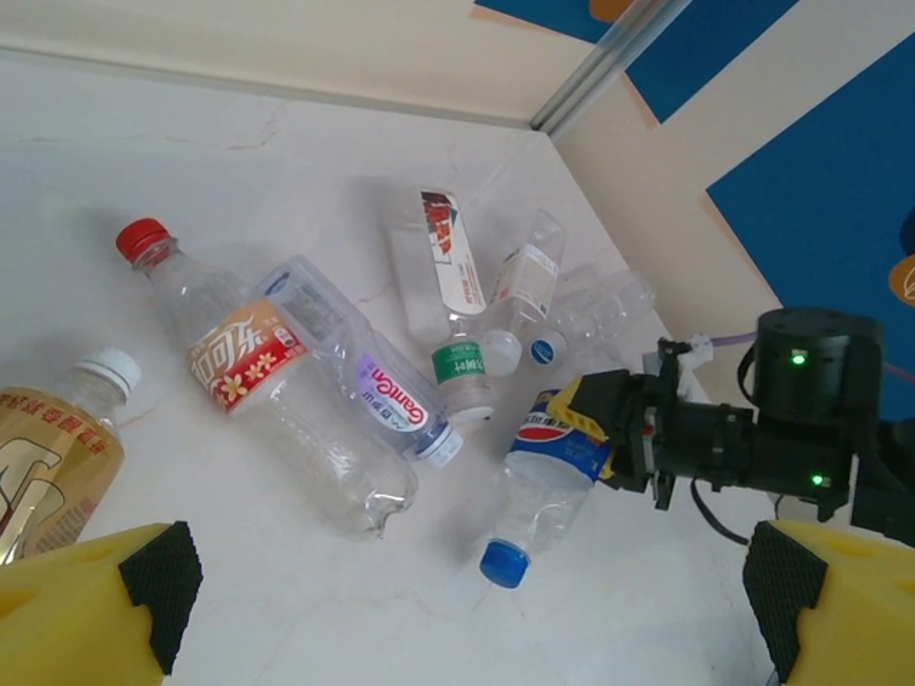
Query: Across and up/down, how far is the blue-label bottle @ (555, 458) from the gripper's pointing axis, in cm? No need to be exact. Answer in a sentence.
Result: Aligning the claw with the blue-label bottle @ (555, 458) in the tool frame takes 7 centimeters right and 19 centimeters down.
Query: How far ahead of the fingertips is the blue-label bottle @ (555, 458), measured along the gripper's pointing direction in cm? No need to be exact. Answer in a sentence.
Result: The gripper's remaining advance to be level with the blue-label bottle @ (555, 458) is 27 centimeters.
